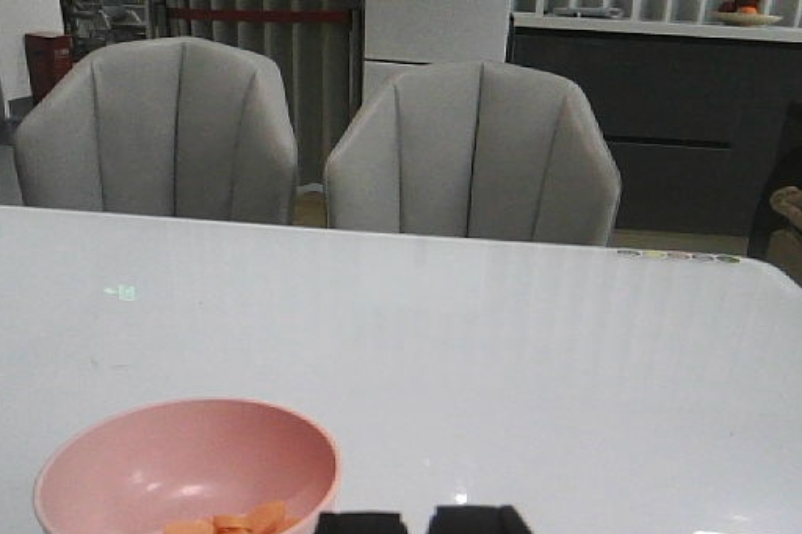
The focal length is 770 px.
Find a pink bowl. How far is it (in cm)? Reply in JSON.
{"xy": [155, 465], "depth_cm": 41.0}
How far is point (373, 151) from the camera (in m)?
1.277
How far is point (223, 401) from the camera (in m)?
0.419
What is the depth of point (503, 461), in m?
0.486
